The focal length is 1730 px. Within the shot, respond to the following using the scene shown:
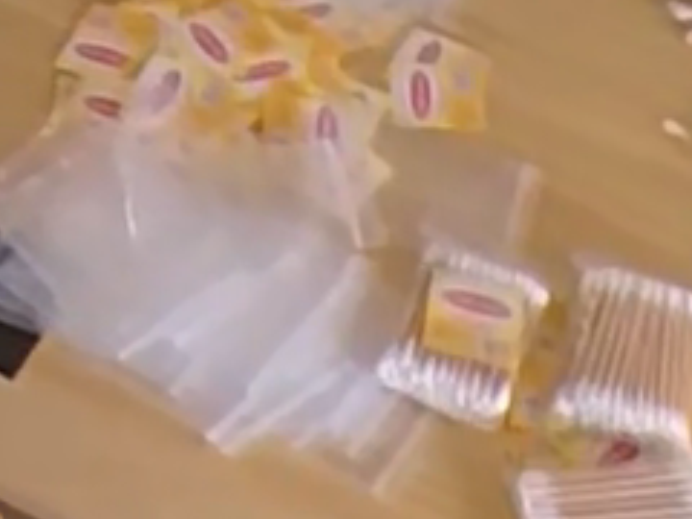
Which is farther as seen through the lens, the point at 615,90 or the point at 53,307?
the point at 615,90

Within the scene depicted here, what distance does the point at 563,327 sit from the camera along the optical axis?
714 millimetres

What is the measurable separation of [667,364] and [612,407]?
4.0 centimetres

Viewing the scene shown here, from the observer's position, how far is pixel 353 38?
0.802m

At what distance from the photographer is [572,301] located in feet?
2.347

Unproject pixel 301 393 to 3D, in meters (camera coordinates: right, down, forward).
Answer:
(-0.017, 0.052, 0.678)

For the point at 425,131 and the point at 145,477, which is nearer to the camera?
the point at 145,477

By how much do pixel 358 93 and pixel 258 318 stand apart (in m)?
0.151

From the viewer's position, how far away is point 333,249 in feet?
2.298

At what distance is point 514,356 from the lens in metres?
0.691

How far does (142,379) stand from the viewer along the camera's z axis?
2.194 ft

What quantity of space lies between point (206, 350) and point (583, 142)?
8.63 inches

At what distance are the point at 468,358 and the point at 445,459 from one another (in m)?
0.040

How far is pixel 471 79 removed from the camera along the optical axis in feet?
2.626

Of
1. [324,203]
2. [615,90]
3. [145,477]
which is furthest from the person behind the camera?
[615,90]

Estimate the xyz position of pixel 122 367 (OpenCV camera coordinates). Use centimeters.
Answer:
(-8.7, 4.2, 67.0)

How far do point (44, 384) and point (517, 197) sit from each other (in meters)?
0.219

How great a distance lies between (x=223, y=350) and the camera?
67.4 centimetres

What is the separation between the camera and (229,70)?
77.0 centimetres

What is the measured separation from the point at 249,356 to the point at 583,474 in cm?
13.4

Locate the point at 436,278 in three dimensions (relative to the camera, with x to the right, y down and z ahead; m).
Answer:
(0.036, 0.008, 0.706)

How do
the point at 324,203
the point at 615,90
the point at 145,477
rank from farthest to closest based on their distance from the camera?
1. the point at 615,90
2. the point at 324,203
3. the point at 145,477

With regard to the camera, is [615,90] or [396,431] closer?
[396,431]
